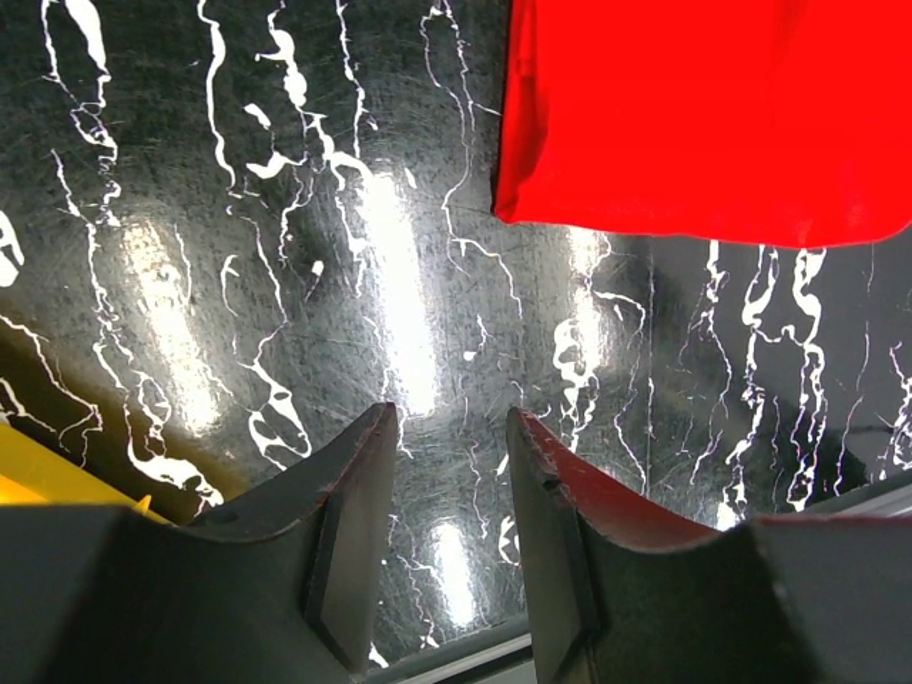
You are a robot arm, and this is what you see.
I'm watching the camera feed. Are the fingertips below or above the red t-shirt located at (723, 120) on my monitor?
below
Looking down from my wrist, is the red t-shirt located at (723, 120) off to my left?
no
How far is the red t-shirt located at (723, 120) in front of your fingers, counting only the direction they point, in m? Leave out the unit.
0.18
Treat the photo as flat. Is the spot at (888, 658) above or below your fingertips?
below
